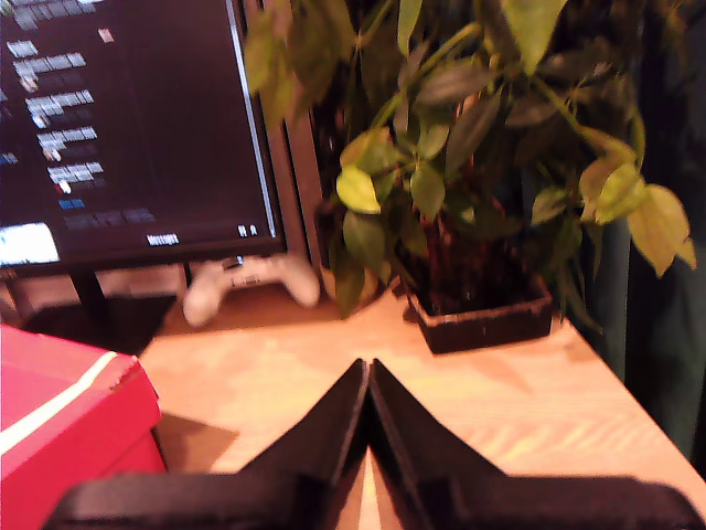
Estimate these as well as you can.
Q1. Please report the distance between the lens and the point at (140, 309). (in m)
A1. 0.622 metres

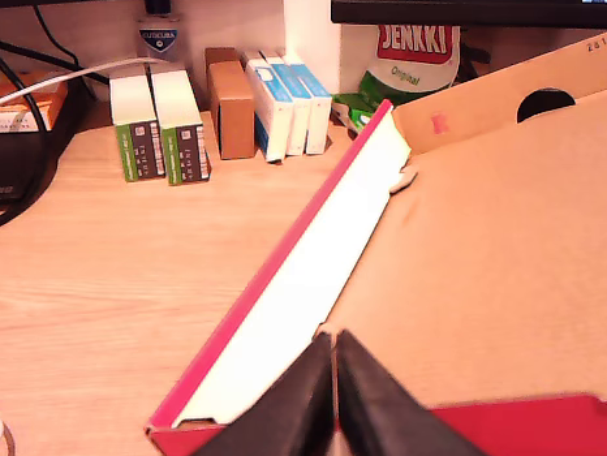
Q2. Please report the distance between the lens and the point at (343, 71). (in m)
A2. 0.605 metres

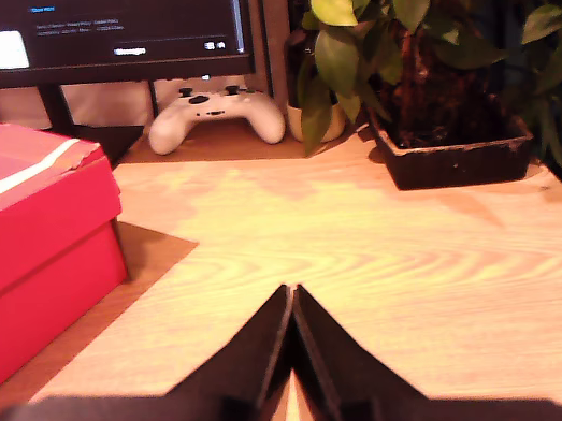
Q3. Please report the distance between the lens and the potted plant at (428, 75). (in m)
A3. 0.470 metres

